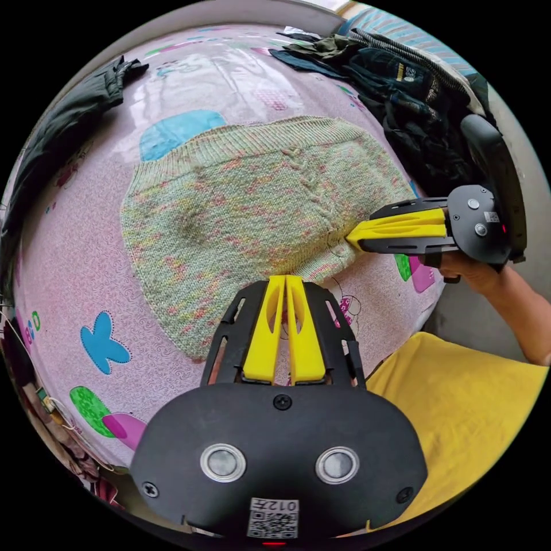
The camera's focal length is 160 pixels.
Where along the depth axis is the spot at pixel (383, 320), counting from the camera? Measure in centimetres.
Approximately 28.0 centimetres.
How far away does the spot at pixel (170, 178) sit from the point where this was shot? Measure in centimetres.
13.2 centimetres, roughly.
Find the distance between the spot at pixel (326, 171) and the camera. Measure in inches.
Somewhere near 7.7 inches.
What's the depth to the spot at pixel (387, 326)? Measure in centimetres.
Close to 28.6 centimetres.
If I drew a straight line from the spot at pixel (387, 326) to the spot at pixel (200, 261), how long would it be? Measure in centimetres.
I get 35.7 centimetres.
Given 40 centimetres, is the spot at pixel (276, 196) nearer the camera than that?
yes
